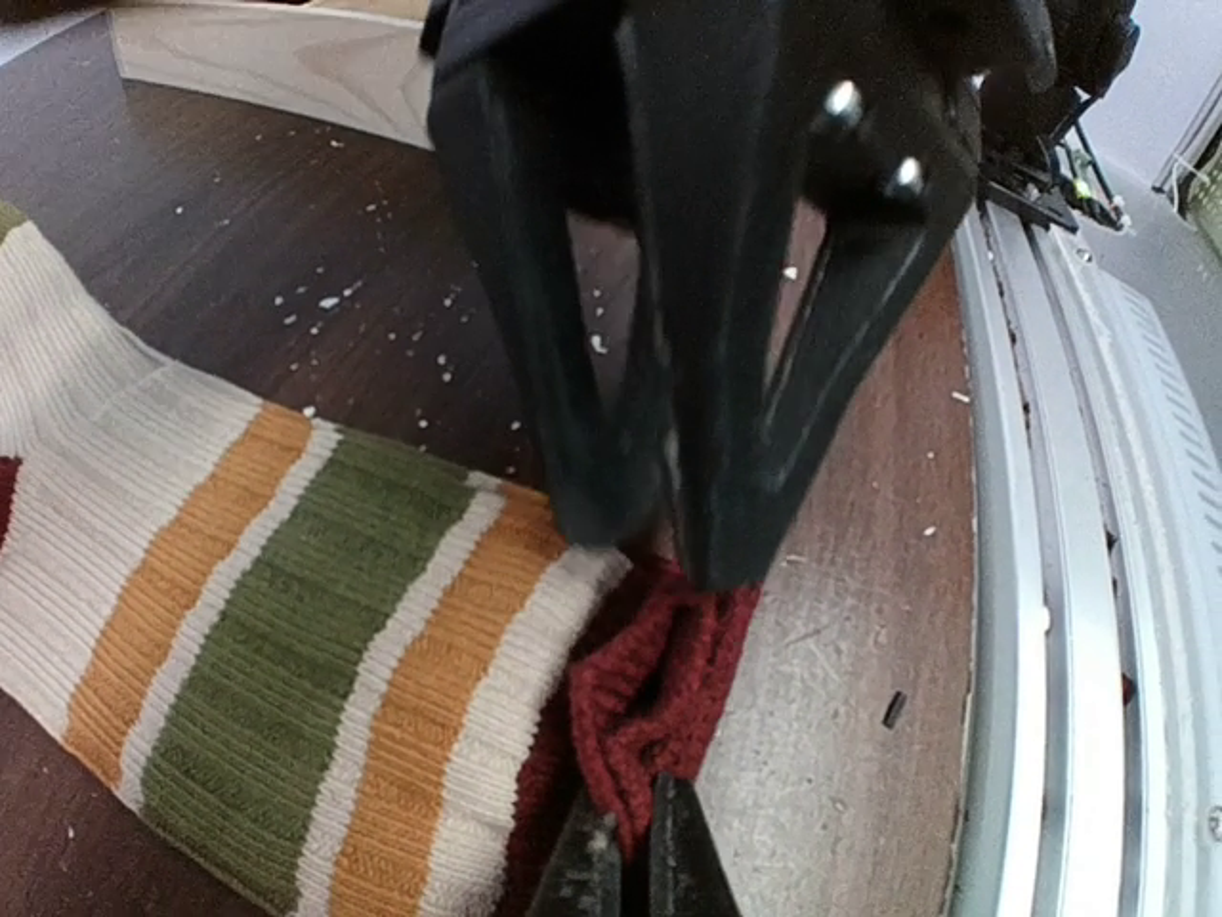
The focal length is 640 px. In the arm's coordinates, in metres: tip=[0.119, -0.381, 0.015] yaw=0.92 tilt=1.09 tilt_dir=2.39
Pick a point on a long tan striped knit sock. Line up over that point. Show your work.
Long tan striped knit sock: pixel (294, 629)
Spot straight below the gripper: (623, 812)
Gap right in the picture ≈ -0.061 m
Gap up in the picture ≈ 0.025 m
Picture right, in the arm's axes = (cos(yaw), sin(yaw)) = (cos(0.92), sin(0.92)) = (0.606, 0.796)
Picture up, in the arm's axes = (-sin(yaw), cos(yaw)) = (-0.796, 0.606)
Move = gap right · picture right + gap up · picture up = -0.061 · (0.606, 0.796) + 0.025 · (-0.796, 0.606) = (-0.057, -0.033) m
Goal = tip + move = (0.119, -0.381) + (-0.057, -0.033) = (0.062, -0.414) m
Distance to move = √((-0.057)² + (-0.033)²) = 0.066 m
Already lined up (within 0.02 m)? 0.066 ≥ 0.02, so no
